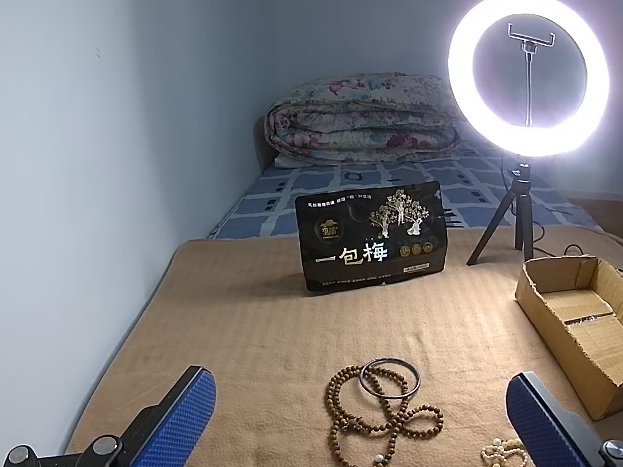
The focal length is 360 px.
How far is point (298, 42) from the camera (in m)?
1.34
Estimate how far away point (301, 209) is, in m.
0.52
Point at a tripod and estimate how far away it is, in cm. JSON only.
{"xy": [522, 187], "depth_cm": 52.5}
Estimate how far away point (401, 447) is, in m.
0.33
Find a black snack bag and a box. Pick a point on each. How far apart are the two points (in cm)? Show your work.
Black snack bag: pixel (373, 243), depth ≈ 55.0 cm
Box: pixel (603, 323), depth ≈ 44.3 cm
Offset in the image plane ≈ 37.2 cm
Depth offset = 55.0 − 44.3 = 10.7 cm
Straight-line distance = √(offset in the image plane² + depth offset²) = √(37.2² + 10.7²) = 38.7 cm
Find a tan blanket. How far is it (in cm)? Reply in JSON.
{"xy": [253, 357], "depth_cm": 44.2}
